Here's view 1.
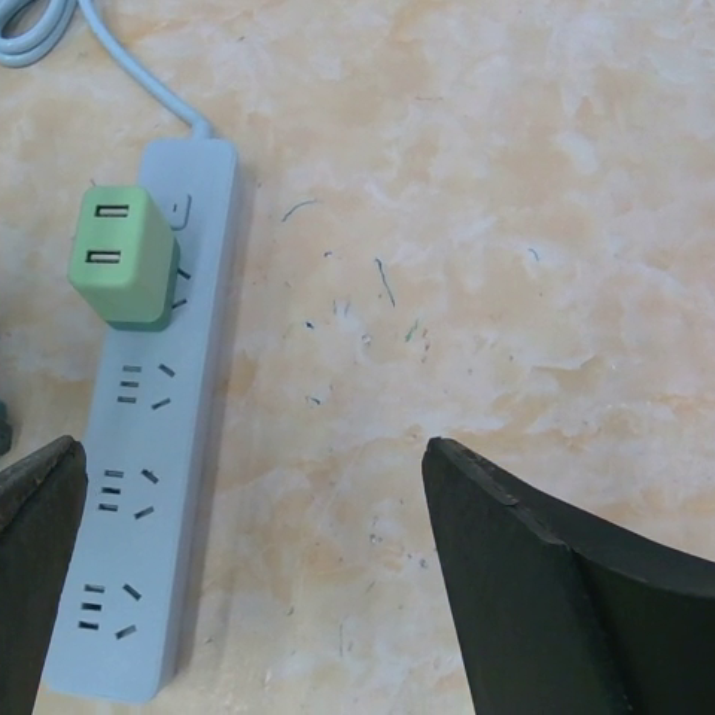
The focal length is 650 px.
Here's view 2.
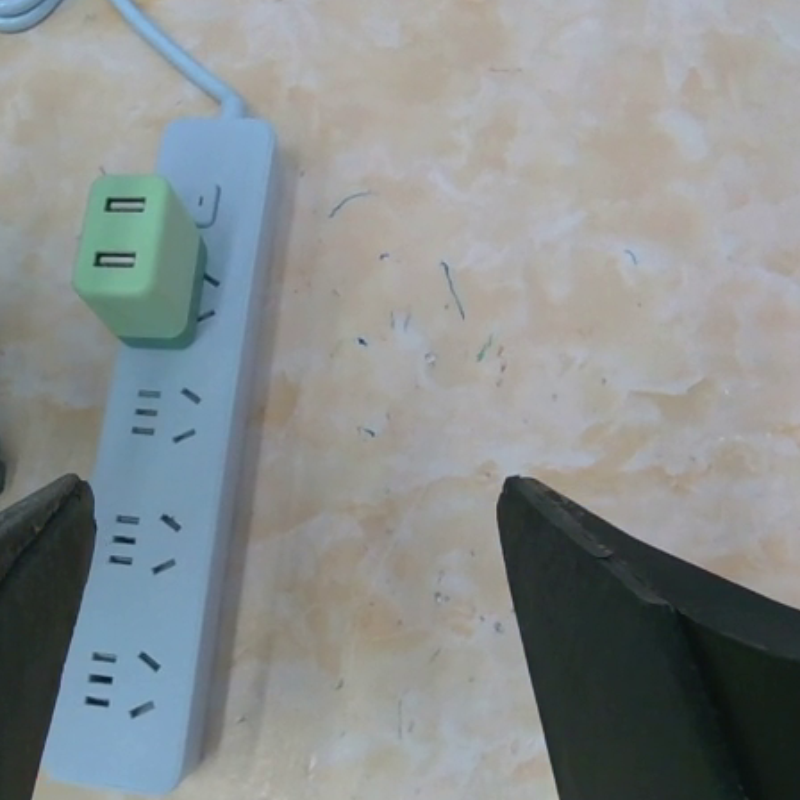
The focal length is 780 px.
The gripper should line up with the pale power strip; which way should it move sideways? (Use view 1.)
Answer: left
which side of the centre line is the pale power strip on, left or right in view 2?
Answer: left
